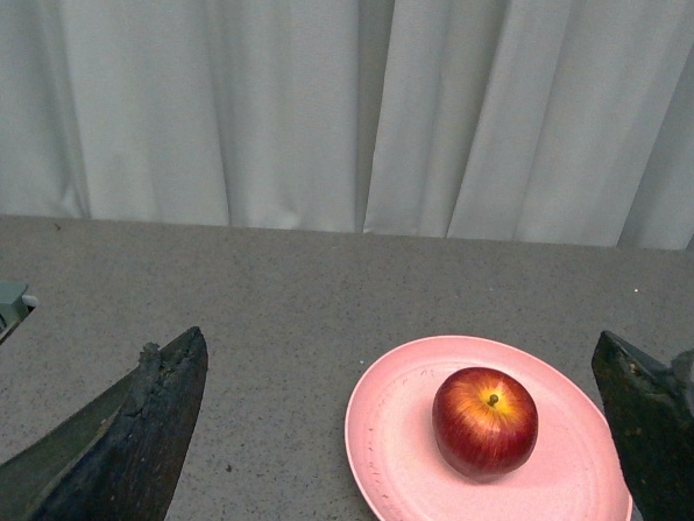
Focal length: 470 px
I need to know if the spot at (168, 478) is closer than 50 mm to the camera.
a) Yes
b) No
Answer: b
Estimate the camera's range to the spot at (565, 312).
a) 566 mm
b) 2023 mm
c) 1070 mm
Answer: a
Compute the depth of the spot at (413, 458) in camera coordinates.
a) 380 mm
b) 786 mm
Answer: a
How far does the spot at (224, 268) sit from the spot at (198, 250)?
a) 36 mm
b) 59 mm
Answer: b
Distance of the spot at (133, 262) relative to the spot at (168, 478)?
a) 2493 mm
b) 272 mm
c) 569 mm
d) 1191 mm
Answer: c
